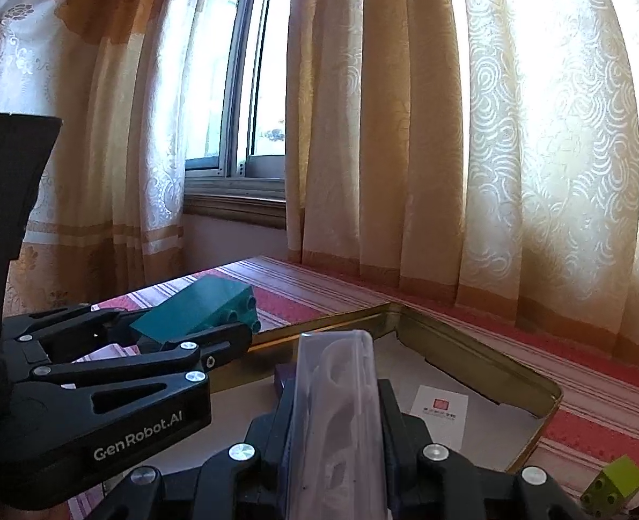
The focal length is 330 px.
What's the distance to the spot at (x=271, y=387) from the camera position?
Around 25.3 cm.
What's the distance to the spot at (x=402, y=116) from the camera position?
Around 43.8 cm.
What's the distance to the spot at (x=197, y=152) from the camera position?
Around 90.8 cm.
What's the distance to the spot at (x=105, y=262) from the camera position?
Around 96.6 cm.
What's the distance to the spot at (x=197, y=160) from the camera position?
Around 94.2 cm.
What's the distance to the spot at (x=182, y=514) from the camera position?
Around 5.6 cm.
